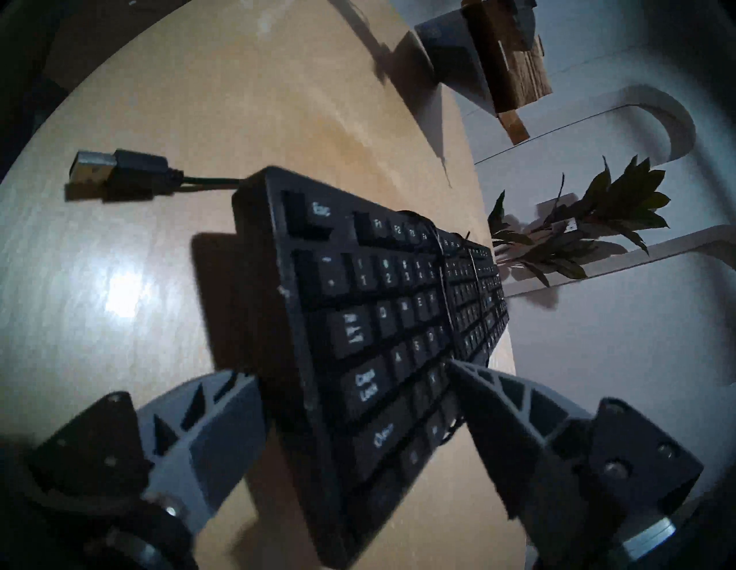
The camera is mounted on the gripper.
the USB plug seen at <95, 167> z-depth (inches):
3
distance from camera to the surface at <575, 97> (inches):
69
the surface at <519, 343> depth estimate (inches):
65
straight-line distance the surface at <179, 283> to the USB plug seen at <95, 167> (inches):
2
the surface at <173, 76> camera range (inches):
4
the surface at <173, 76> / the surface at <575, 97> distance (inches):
106
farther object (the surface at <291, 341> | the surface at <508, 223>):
surface at <508, 223>
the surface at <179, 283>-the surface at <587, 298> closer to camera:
surface at <179, 283>
